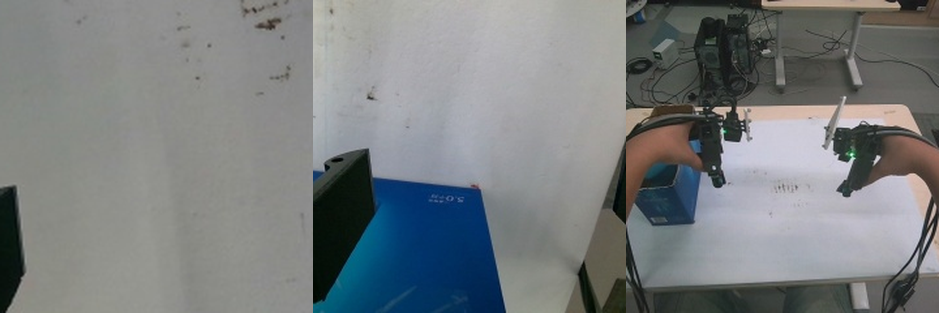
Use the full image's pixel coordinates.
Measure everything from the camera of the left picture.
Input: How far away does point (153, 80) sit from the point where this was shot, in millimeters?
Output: around 271 millimeters
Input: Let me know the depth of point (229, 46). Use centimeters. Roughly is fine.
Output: around 27 centimeters
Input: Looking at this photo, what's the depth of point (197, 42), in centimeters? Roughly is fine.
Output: around 27 centimeters
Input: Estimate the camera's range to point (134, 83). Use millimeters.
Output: around 270 millimeters
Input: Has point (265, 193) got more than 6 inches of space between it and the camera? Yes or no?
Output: yes
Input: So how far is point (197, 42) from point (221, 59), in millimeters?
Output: around 19 millimeters
